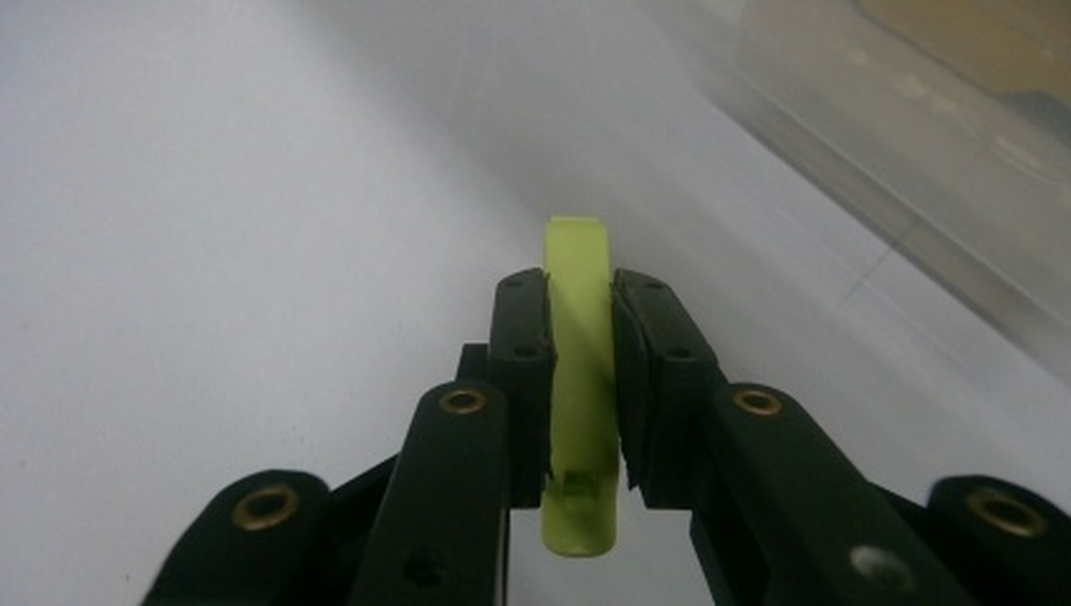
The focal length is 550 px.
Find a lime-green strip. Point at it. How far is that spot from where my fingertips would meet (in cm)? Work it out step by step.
Where the fingertips would meet: at (577, 345), depth ≈ 11.2 cm
Lime-green strip: at (582, 491), depth ≈ 9.1 cm
Forward = object depth - fingertip depth = 9.1 - 11.2 = -2.1 cm
Right of the fingertips ≈ -0.1 cm
Down from the fingertips ≈ 2.3 cm
Distance = √(forward² + right² + down²) = √((-2.1)² + (-0.1)² + 2.3²) = 3.1 cm
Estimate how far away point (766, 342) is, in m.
0.144
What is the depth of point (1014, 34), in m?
0.154
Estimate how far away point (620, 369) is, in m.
0.092
